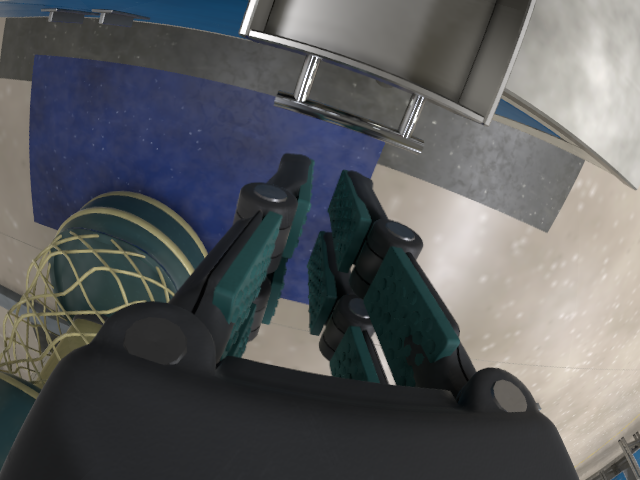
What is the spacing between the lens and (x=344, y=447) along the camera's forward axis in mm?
31

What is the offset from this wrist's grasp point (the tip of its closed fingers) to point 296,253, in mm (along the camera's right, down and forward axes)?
(-69, 43, 885)

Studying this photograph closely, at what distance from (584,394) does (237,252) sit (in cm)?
279.9

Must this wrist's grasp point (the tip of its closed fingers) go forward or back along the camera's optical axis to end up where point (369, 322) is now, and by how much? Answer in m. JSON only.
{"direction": "back", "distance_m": 0.028}

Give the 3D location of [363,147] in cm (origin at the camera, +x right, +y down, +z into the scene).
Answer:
(11.7, -24.8, 85.5)

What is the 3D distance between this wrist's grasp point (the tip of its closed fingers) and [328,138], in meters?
0.760

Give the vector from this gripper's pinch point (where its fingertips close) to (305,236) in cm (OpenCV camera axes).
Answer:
(-4.0, -0.9, 85.6)

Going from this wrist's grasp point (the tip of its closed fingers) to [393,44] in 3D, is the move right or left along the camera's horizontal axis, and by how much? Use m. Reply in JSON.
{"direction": "right", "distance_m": 0.032}

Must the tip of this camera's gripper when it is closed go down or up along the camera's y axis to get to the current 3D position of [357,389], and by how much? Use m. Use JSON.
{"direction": "down", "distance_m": 0.024}

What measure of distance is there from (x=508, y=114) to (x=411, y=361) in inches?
8.94

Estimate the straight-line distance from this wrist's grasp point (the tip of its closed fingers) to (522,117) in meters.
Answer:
0.174

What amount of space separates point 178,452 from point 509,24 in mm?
145

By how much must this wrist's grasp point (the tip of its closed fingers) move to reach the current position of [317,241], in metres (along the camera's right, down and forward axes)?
(0.003, 0.002, 0.015)

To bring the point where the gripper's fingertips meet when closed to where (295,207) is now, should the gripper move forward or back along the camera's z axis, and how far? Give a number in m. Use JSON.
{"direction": "back", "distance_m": 0.044}

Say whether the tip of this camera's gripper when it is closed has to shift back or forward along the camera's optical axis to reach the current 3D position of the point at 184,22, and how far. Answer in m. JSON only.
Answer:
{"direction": "forward", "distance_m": 0.270}

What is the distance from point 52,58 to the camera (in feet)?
2.162

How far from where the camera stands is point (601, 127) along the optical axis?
0.413ft

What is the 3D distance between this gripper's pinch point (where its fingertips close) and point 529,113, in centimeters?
14.6

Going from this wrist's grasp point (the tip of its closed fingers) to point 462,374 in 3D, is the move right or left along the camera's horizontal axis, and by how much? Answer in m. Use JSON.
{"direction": "right", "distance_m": 0.032}

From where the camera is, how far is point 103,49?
0.676 m
